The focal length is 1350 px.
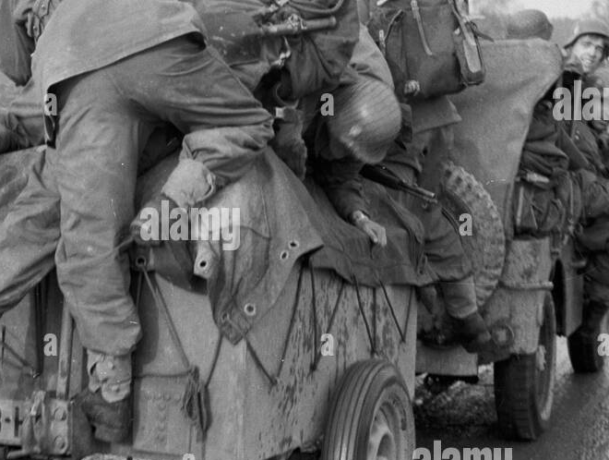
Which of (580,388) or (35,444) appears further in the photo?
(580,388)

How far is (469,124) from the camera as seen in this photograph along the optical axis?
7.44 metres

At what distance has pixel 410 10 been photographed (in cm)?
671

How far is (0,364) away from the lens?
481 centimetres

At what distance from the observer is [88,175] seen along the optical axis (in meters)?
4.48

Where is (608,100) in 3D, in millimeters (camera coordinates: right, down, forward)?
(1953, -834, 8920)

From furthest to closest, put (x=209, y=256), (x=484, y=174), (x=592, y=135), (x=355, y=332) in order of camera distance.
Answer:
1. (x=592, y=135)
2. (x=484, y=174)
3. (x=355, y=332)
4. (x=209, y=256)

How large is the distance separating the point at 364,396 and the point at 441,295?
67.3 inches

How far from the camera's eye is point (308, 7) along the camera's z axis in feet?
16.8

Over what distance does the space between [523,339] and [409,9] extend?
1.91 metres

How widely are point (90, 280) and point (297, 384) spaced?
0.90 m

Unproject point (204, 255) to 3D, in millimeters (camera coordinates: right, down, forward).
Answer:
(-330, 83, 4437)

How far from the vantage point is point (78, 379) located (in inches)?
186

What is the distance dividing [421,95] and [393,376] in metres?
1.88

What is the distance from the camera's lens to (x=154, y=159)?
4.84 metres

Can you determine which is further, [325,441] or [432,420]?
[432,420]

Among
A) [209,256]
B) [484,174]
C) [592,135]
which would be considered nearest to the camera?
[209,256]

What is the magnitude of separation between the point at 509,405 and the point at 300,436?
282 cm

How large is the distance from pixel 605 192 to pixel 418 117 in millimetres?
2048

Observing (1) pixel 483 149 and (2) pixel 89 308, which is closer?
(2) pixel 89 308

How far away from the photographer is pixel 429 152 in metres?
7.02

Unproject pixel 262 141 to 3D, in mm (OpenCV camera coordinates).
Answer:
(-148, -309, 4742)

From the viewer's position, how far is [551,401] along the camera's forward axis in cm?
807
